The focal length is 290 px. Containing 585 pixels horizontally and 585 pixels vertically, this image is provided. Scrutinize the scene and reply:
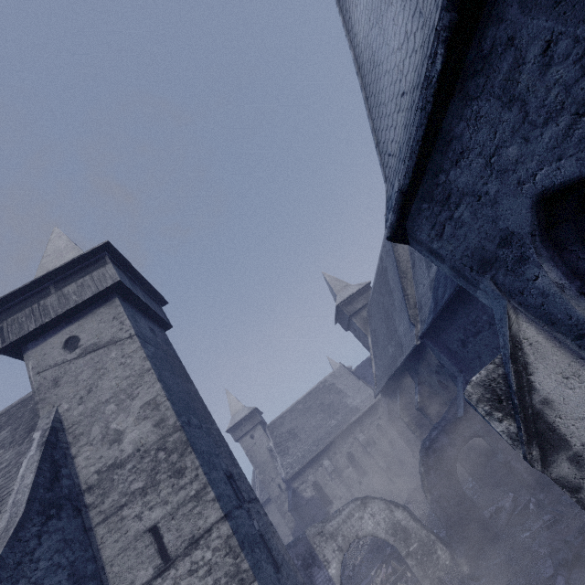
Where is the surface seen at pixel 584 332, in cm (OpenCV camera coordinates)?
(264, 36, 265)

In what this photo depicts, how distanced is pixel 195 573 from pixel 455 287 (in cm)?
986

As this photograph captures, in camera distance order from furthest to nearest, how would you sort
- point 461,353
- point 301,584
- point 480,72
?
point 461,353 > point 301,584 > point 480,72

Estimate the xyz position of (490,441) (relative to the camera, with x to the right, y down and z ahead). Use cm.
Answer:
(773, 580, 1142)

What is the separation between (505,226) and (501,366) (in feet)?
5.11

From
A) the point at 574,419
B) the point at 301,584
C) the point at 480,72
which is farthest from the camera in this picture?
the point at 301,584

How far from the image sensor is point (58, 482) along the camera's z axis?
6438 millimetres

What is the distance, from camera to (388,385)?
72.2 feet

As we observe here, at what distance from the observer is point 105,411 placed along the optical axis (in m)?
7.68

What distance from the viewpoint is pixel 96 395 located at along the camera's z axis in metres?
7.92

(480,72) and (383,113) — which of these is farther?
(383,113)

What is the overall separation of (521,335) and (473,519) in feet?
41.5

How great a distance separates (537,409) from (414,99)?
327 cm

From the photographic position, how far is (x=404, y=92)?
324cm

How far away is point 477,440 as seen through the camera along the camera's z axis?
14945 millimetres

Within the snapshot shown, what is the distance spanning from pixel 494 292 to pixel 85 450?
9.28m

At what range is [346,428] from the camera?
3133 cm

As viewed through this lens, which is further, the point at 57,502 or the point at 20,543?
the point at 57,502

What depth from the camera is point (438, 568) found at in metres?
11.7

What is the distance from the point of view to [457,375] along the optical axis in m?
12.9

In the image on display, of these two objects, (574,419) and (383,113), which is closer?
(574,419)

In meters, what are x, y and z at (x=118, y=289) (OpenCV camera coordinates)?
(-5.68, -0.10, 9.55)

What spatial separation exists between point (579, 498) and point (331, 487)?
31472 mm
